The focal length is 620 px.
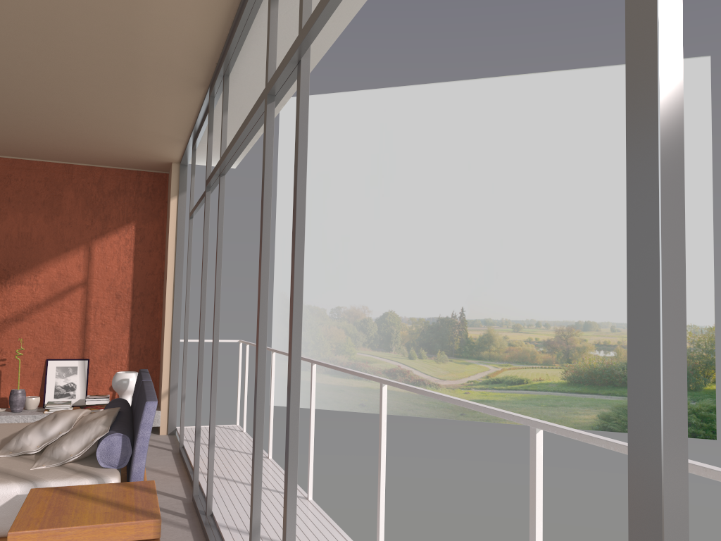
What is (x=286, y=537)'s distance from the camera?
7.29ft

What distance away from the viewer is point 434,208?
77.6 feet

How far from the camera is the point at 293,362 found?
2.27 metres

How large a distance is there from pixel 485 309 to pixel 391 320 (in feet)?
11.7

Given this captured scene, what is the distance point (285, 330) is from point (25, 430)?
21.6 meters

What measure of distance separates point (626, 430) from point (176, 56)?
20.7 m

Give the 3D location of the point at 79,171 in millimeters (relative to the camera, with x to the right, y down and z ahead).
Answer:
(-3378, -1191, 7518)

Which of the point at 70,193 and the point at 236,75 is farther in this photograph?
the point at 70,193

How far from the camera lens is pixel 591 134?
72.2 ft

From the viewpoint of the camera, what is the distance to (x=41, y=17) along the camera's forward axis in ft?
12.3

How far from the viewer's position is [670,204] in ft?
2.23

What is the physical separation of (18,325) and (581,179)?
19.3 metres

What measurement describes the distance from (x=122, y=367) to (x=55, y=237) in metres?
1.74

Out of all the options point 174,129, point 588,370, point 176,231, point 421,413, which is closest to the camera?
point 174,129

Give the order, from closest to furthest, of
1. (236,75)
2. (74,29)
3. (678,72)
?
1. (678,72)
2. (74,29)
3. (236,75)

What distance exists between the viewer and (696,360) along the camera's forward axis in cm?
2043

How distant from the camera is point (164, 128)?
5984mm

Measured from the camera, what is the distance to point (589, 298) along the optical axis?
21631 mm

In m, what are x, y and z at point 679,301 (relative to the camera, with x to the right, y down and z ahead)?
(0.35, 0.03, 0.68)

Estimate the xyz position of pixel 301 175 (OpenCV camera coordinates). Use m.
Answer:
(-0.22, -0.35, 2.32)

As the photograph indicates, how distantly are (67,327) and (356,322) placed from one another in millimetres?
17334

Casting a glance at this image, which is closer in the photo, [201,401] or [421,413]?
[201,401]

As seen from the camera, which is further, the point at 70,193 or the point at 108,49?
the point at 70,193
